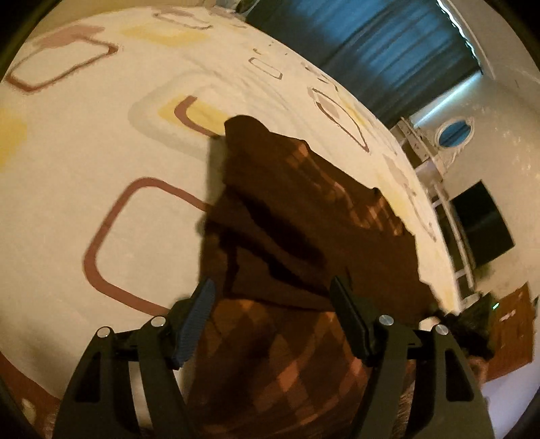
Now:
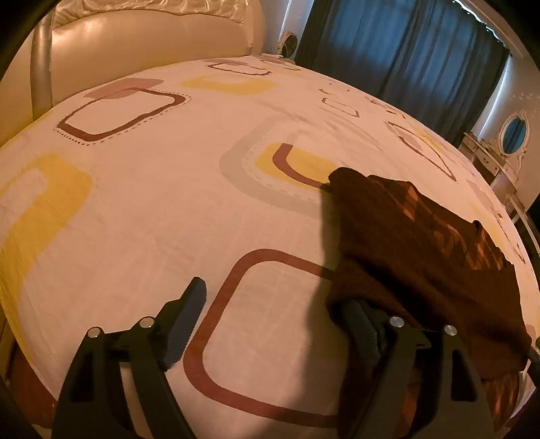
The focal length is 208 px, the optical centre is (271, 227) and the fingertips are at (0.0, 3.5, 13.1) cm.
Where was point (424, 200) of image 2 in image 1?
[314, 157]
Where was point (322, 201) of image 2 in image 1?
[206, 146]
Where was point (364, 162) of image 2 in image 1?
[262, 118]
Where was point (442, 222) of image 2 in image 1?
[329, 179]
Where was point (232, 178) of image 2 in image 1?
[135, 123]
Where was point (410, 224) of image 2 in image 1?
[289, 172]
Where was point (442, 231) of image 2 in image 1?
[322, 185]
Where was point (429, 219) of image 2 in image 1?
[313, 173]
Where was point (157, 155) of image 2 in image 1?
[80, 103]
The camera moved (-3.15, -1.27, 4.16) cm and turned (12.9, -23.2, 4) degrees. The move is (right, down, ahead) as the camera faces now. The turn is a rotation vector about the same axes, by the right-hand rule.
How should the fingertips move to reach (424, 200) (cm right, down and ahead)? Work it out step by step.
In image 1: (314, 157)
Lens distortion: too large to triangulate
Depth by eye ≈ 22.3 cm
Right of the camera ≈ 20.5 cm
Down from the camera ≈ -3.6 cm
From the fingertips = (right, down, depth) − fingertips = (20.5, -3.6, 22.3) − (0.0, 3.5, 13.1) = (20.5, -7.1, 9.2) cm
Between the fingers? no
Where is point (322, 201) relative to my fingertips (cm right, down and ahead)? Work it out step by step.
In image 1: (206, 146)
Lens distortion: too large to triangulate
Depth by eye ≈ 18.1 cm
Right of the camera = (x − centre x) × depth ÷ focal length = (322 − 271) × 18.1 ÷ 208 = 4.4 cm
Down from the camera = (y − centre y) × depth ÷ focal length = (201 − 227) × 18.1 ÷ 208 = -2.3 cm
From the fingertips = (right, down, depth) − fingertips = (4.4, -2.3, 18.1) − (0.0, 3.5, 13.1) = (4.4, -5.8, 5.0) cm
Between the fingers? no
